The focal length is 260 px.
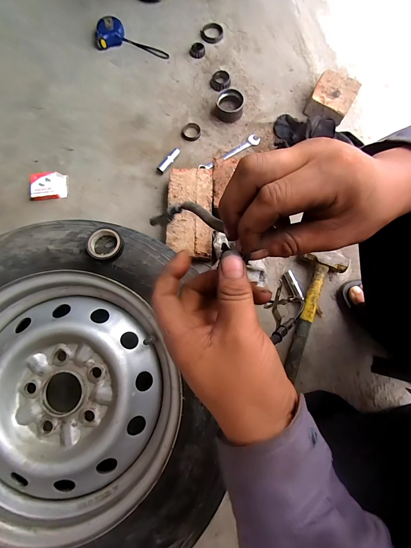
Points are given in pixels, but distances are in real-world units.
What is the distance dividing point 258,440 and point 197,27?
1.070 meters

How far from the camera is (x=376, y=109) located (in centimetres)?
111.4

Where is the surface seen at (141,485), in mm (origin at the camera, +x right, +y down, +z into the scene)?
(-98, 325, 403)

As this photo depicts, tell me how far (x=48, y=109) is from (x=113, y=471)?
893 mm

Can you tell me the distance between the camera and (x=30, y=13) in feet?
2.596

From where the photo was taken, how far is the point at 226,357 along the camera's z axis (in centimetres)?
16.6

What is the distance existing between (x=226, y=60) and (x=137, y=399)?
0.925 meters

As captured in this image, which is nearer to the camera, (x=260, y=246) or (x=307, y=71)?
(x=260, y=246)

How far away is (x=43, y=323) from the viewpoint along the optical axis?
45.2 centimetres

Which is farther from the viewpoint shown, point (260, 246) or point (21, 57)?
point (21, 57)

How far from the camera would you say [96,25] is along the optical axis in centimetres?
78.5

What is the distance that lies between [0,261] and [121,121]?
0.521 metres

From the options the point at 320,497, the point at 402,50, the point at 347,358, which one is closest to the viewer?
the point at 320,497

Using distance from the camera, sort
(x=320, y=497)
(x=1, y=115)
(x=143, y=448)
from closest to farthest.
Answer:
(x=320, y=497)
(x=143, y=448)
(x=1, y=115)

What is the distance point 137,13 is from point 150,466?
1.181 metres

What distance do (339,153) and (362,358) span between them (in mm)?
599

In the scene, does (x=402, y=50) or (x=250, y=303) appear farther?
(x=402, y=50)

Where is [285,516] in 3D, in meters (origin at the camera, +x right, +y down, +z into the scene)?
(0.047, 0.142, 0.154)

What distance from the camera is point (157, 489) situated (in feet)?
1.244

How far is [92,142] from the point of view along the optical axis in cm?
72.3

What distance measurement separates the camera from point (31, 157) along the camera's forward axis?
0.717m

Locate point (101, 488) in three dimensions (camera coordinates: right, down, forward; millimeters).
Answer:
(-171, 352, 430)

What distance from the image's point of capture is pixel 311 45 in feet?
2.608
